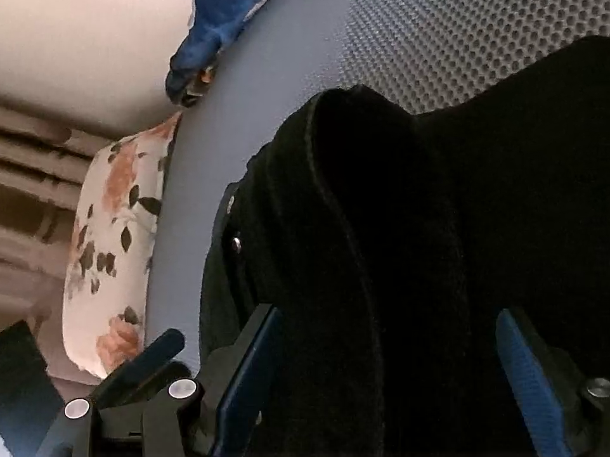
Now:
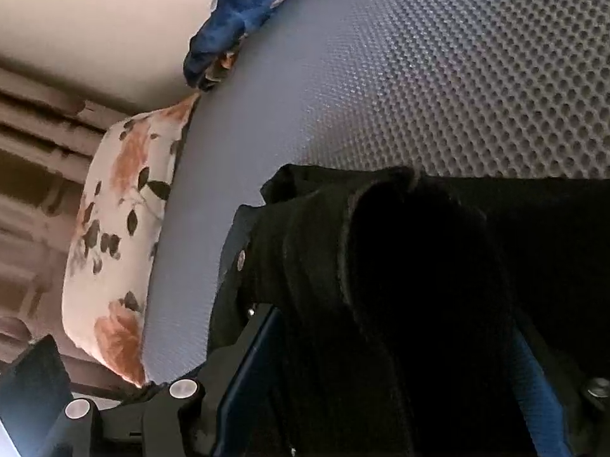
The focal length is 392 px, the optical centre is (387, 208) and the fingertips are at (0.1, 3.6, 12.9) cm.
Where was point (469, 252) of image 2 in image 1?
[414, 170]
